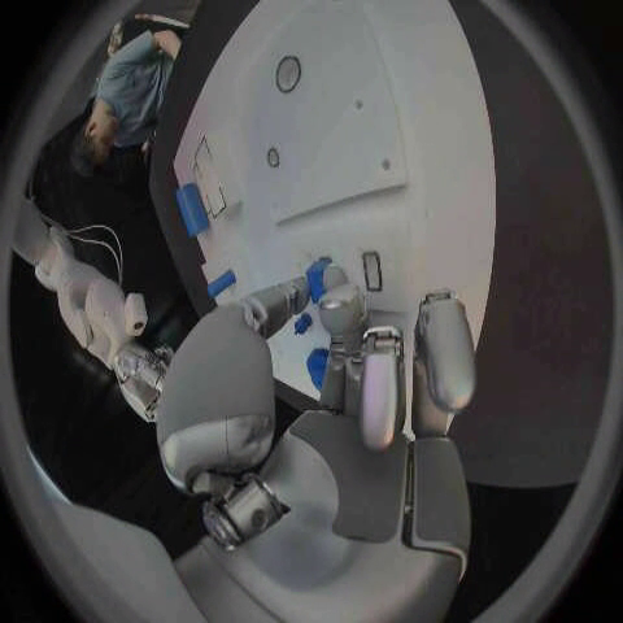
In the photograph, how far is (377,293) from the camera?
4.72 inches

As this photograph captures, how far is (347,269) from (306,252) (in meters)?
0.037

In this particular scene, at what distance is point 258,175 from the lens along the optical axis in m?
0.129

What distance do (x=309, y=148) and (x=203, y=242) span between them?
0.239 meters

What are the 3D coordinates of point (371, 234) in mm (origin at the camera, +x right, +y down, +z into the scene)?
(37, -40, 105)

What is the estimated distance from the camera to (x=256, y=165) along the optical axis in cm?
12.5

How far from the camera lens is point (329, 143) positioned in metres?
0.088

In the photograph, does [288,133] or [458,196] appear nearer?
[458,196]

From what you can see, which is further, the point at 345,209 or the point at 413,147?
the point at 345,209

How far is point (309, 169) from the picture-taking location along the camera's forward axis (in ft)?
0.338

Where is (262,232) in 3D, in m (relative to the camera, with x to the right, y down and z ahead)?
(-0.050, -0.061, 0.161)

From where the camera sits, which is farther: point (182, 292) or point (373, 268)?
point (182, 292)

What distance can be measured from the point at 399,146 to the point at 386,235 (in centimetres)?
4.4

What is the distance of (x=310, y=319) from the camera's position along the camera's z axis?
7.33 inches

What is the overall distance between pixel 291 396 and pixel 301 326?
256mm

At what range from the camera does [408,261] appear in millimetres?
101

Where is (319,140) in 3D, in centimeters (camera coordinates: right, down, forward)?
(0.3, -8.5, 9.0)

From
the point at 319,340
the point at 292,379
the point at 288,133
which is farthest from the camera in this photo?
the point at 292,379

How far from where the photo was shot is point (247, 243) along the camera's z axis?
0.599 ft

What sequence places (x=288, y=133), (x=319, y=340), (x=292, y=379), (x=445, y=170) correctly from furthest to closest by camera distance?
1. (x=292, y=379)
2. (x=319, y=340)
3. (x=288, y=133)
4. (x=445, y=170)

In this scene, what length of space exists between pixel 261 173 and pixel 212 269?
193 millimetres

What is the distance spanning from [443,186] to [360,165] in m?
0.048

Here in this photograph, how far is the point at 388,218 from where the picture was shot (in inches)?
3.79
